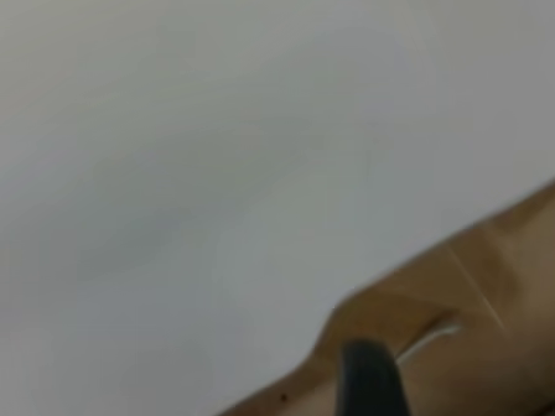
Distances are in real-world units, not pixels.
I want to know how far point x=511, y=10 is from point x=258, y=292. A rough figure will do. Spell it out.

Twenty-six centimetres.

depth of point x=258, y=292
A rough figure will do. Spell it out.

Forty-seven centimetres.

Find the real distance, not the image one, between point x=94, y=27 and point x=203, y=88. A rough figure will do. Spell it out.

Nine centimetres.

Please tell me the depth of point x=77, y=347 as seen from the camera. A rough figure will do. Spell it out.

Forty-six centimetres.

